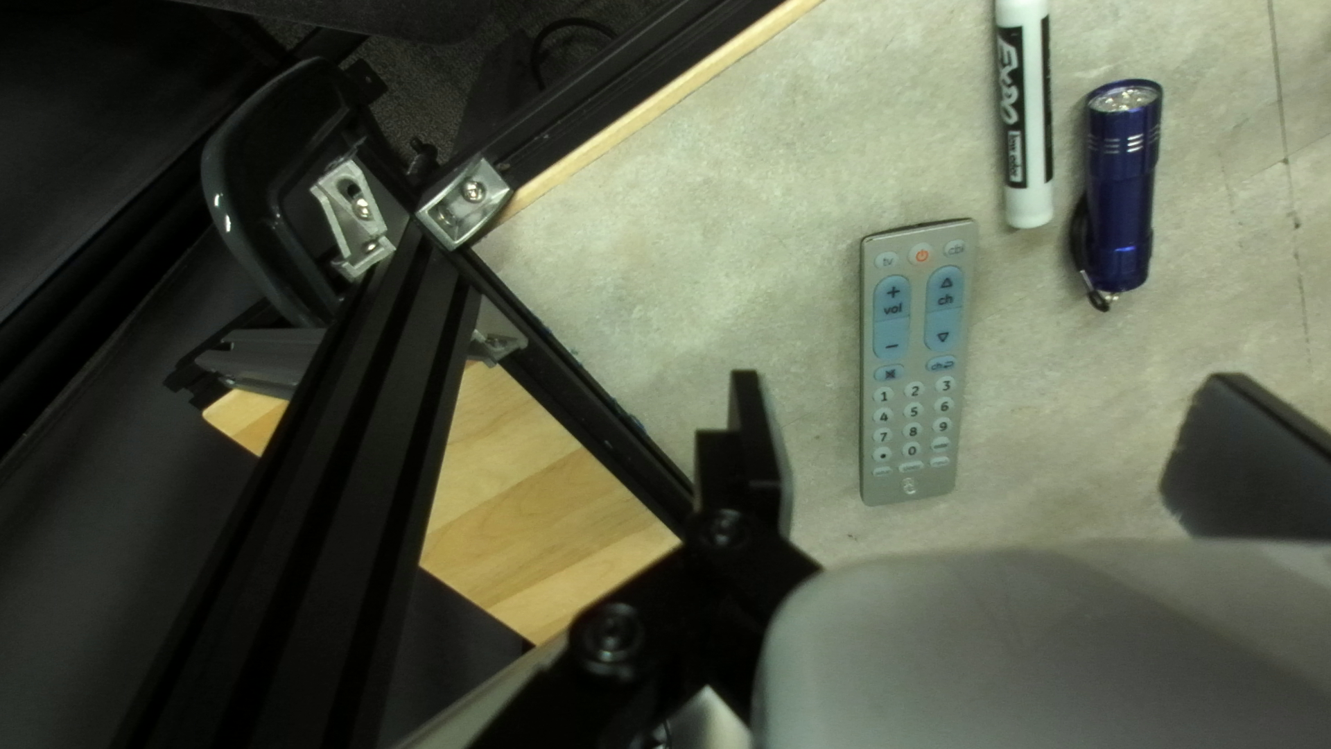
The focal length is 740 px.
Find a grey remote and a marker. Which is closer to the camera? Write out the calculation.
Grey remote: at (915, 362), depth ≈ 33.5 cm
Marker: at (1024, 118), depth ≈ 27.8 cm
Comparison: 27.8 < 33.5
Closer: marker
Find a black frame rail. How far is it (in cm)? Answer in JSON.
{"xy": [299, 487], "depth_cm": 16.8}
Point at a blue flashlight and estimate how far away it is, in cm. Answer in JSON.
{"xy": [1120, 195], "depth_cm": 29.7}
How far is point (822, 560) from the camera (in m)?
0.451
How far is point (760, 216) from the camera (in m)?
0.310
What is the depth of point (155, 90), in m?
0.788
